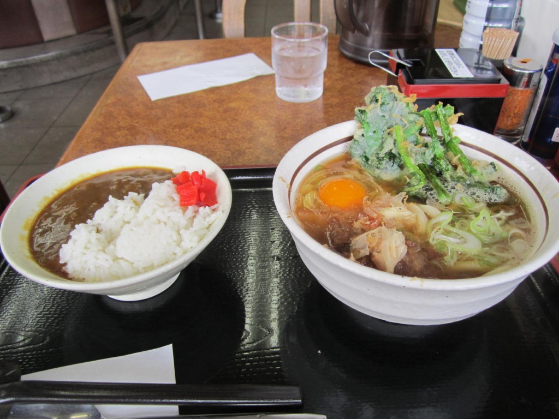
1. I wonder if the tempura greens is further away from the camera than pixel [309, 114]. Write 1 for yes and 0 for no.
0
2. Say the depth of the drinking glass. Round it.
0.61 m
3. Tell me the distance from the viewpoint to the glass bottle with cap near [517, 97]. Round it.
0.51 m
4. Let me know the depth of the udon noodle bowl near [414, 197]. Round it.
0.42 m
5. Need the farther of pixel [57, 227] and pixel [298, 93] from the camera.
pixel [298, 93]
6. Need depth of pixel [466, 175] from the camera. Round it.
0.42 m
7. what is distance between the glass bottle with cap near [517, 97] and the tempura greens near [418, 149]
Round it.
0.15 m
